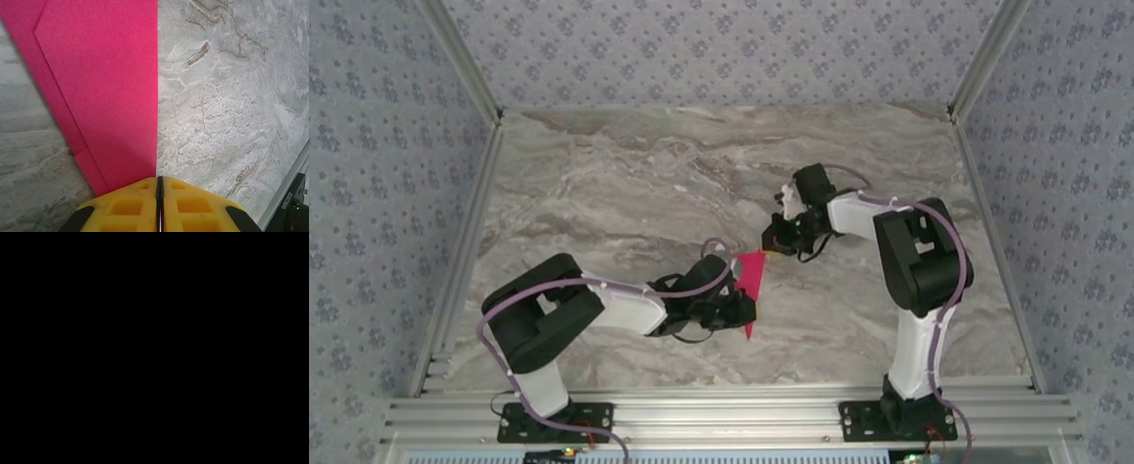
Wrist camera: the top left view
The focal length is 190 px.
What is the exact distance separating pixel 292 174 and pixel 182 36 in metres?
0.346

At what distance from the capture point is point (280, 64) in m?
0.215

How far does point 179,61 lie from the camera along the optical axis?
0.100m

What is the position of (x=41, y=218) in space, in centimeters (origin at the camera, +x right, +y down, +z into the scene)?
(-3.9, 3.4, 6.3)

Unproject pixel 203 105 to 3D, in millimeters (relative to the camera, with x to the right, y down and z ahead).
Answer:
(29, -6, 119)

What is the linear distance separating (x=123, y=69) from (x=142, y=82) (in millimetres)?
11

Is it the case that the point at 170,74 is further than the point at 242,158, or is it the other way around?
the point at 242,158

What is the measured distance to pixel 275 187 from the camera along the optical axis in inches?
10.10

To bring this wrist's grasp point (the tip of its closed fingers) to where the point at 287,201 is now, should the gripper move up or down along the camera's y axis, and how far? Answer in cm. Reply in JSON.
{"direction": "down", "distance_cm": 9.8}

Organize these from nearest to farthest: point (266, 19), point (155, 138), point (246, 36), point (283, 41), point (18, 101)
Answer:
point (18, 101) → point (155, 138) → point (246, 36) → point (266, 19) → point (283, 41)

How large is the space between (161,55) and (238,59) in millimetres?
82

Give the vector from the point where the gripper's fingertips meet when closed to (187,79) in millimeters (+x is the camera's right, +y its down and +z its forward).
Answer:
(16, -56, 13)

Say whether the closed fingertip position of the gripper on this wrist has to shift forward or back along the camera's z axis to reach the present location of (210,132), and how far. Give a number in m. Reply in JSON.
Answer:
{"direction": "forward", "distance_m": 0.035}

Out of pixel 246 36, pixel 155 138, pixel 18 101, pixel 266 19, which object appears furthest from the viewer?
pixel 266 19

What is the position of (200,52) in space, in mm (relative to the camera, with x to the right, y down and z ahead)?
(26, -38, 112)

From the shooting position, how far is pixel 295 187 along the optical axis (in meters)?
0.319

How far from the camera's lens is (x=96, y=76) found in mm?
68

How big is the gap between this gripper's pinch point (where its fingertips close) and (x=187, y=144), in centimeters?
3.2

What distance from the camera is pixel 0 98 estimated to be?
0.172 feet

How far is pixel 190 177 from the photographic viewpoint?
0.389 ft

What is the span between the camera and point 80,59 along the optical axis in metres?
0.064

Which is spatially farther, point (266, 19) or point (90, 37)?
point (266, 19)

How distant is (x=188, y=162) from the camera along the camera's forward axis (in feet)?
0.377

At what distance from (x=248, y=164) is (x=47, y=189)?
0.564ft

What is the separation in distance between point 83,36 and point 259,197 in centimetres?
23.9

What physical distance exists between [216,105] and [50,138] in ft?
0.338
